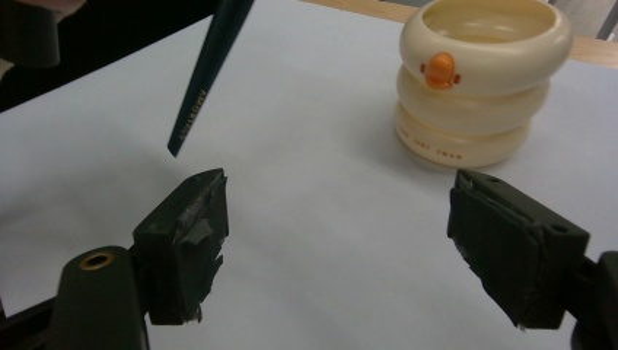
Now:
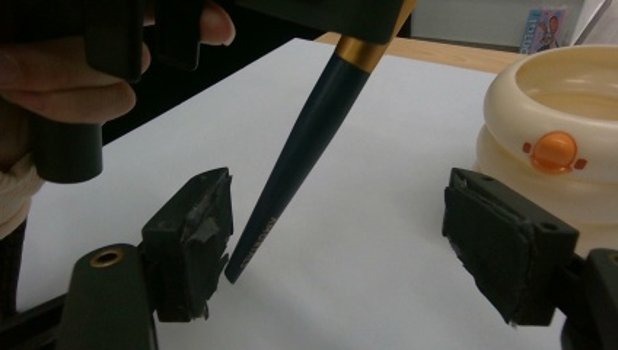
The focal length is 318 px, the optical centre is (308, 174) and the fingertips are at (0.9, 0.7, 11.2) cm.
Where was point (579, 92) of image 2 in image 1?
[478, 35]
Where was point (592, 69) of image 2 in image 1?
[484, 14]
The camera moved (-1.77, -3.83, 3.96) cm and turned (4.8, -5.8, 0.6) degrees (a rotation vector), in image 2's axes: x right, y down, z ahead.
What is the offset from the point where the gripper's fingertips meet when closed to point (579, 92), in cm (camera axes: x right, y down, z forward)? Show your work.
Match in image 1: (478, 35)
Lens distortion: small
With the camera's turn undone = (478, 35) rotated by (-4.8, 5.8, -0.6) degrees = (514, 56)
Parallax in x = 514 - 579 = -65 px
Pixels from centre = 514 - 308 = 206 px
Depth = (focal length * move right - pixels from centre * move ahead) / parallax = (318 * (-1.77) - 206 * 3.96) / (-65) = (-562.86 - 815.76) / (-65) = -1378.62 / (-65) = 21.2 cm
Right of the camera: about 18.3 cm
Down from the camera: about -5.5 cm
Offset = (right, down, depth) - fingertips = (18.3, -5.5, 21.2) - (0.9, 0.7, 11.2) = (17.4, -6.2, 10.0) cm
Between the fingers? no
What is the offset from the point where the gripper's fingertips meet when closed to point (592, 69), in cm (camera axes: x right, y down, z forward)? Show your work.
Match in image 1: (484, 14)
Lens distortion: small
With the camera's turn undone = (484, 14) rotated by (-4.8, 5.8, -0.6) degrees = (519, 35)
Parallax in x = 519 - 592 = -73 px
Pixels from centre = 519 - 308 = 211 px
Depth = (focal length * move right - pixels from centre * move ahead) / parallax = (318 * (-1.77) - 211 * 3.96) / (-73) = (-562.86 - 835.56) / (-73) = -1398.42 / (-73) = 19.2 cm
Right of the camera: about 17.3 cm
Down from the camera: about -6.4 cm
Offset = (right, down, depth) - fingertips = (17.3, -6.4, 19.2) - (0.9, 0.7, 11.2) = (16.4, -7.1, 8.0) cm
Between the fingers? no
